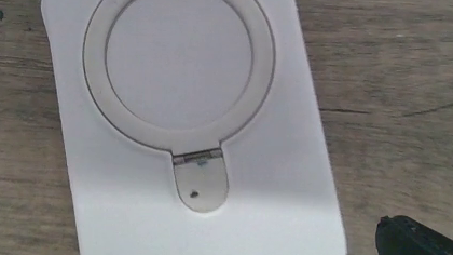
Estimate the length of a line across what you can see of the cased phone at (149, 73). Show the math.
Real span ≈ 7.3 cm
Endpoints: (56, 91), (303, 46)
Span in the image = √((303 − 56)² + (91 − 46)²) = 251 px
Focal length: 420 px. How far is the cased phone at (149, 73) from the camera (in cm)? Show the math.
Depth = focal length × real span / span in the image = 420 × 7.3 / 251 = 12.2 cm
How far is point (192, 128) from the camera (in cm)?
12.1
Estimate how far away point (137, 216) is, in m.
0.119
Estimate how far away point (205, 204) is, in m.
0.119
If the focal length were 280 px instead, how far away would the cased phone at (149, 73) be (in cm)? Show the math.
Depth = focal length × real span / span in the image = 280 × 7.3 / 251 = 8.1 cm
